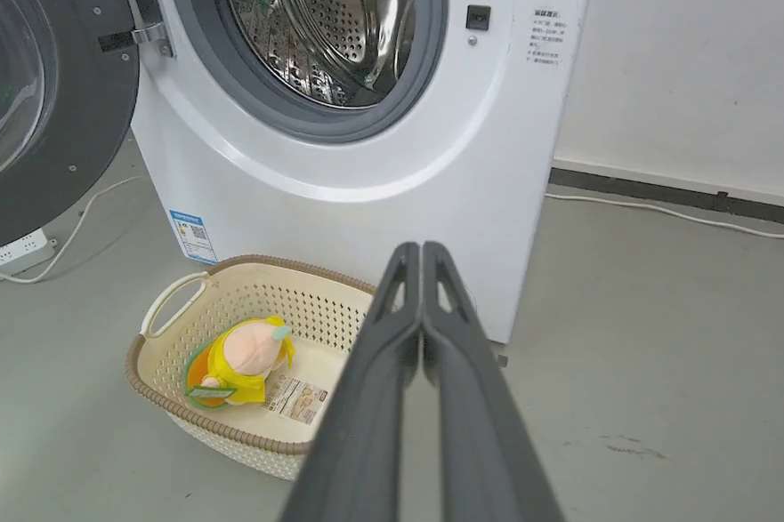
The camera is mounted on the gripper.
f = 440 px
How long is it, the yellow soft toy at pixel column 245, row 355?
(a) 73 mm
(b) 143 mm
(b) 143 mm
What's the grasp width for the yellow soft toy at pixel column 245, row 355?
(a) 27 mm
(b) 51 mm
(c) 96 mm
(c) 96 mm
